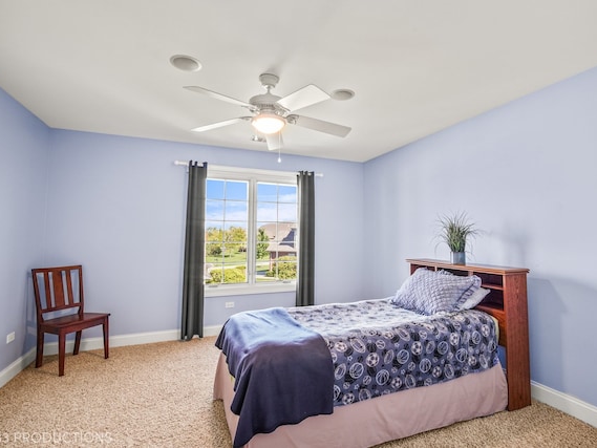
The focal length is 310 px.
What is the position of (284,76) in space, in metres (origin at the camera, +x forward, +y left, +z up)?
(2.40, 0.10, 1.14)

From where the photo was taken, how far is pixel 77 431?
2.22m

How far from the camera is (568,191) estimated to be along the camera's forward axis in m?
2.37

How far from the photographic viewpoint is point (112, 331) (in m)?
3.85

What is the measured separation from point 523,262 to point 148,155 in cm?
432

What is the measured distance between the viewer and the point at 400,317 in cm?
260

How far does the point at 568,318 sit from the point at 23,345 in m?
5.01

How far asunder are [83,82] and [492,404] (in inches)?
163

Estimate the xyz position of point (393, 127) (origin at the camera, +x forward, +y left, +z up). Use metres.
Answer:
(3.50, -1.09, 1.10)

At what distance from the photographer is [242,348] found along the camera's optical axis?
1950 mm

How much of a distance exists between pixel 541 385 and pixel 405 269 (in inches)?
73.2

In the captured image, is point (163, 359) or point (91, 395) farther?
point (163, 359)

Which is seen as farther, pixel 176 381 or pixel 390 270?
pixel 390 270

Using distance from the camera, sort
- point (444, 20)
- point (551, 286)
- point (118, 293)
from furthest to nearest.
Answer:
point (118, 293), point (551, 286), point (444, 20)

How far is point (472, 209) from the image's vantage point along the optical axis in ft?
10.4

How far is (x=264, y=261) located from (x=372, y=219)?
1.80 meters

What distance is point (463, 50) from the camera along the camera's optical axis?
2.06 m

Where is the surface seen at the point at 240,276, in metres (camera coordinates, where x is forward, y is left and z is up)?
(4.50, 0.82, -0.75)

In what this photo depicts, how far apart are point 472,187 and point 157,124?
3.48m

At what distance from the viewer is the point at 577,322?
7.53 feet

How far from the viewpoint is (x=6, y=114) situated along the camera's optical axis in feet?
9.38

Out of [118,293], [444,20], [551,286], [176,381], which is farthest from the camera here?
[118,293]
